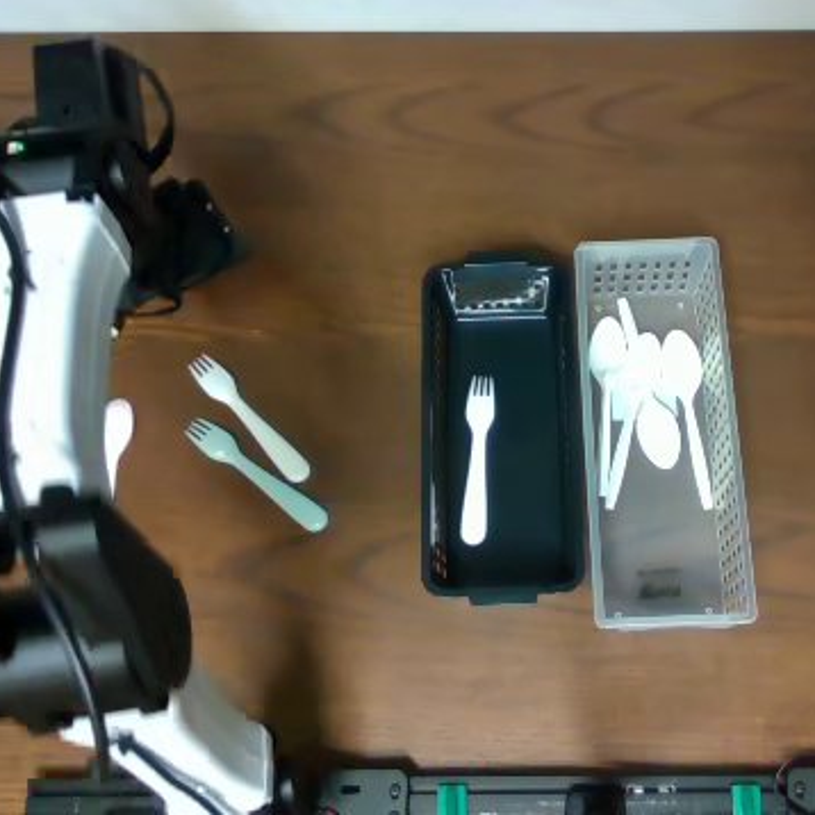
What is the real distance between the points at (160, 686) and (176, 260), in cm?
34.0
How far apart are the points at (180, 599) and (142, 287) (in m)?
0.276
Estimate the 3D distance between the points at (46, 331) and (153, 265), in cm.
20.3
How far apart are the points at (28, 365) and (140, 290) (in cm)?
25.2
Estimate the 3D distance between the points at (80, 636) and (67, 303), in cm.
15.8
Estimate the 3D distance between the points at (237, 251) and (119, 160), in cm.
19.8
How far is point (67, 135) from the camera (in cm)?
55.3
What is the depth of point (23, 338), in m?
0.484
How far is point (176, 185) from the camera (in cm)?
73.4
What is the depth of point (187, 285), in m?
0.739
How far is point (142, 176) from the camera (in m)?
0.595
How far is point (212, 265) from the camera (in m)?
0.736
